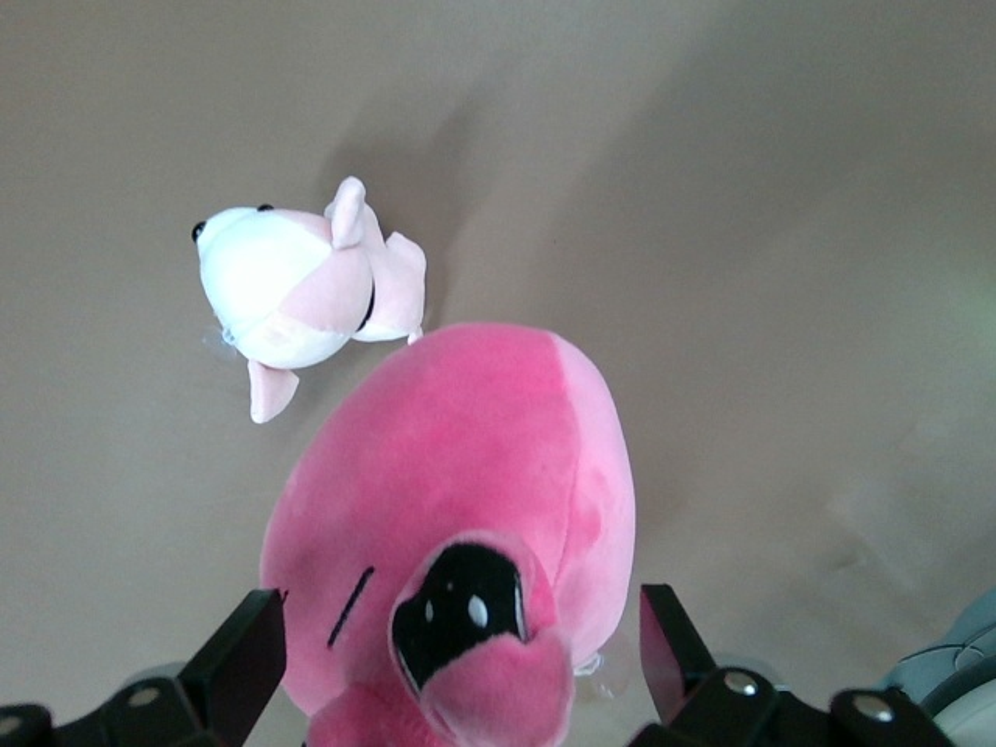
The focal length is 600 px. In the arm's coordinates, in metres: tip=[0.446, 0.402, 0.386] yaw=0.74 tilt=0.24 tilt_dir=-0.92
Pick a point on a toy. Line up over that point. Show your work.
Toy: at (447, 548)
Going straight down, the gripper lands at: (462, 595)
Error right in the image ~ -0.003 m
Error up in the image ~ 0.016 m
Image right, in the arm's axes = (cos(yaw), sin(yaw)) = (cos(0.74), sin(0.74)) = (0.738, 0.674)
Image up, in the arm's axes = (-sin(yaw), cos(yaw)) = (-0.674, 0.738)
Move = error right * image right + error up * image up = -0.003 * (0.738, 0.674) + 0.016 * (-0.674, 0.738) = (-0.013, 0.010) m
Goal = tip + move = (0.446, 0.402) + (-0.013, 0.010) = (0.433, 0.412) m
Distance to move = sqrt((-0.013)**2 + 0.010**2) = 0.016 m
Lined up already (within 0.02 m)? 0.016 < 0.02, so yes
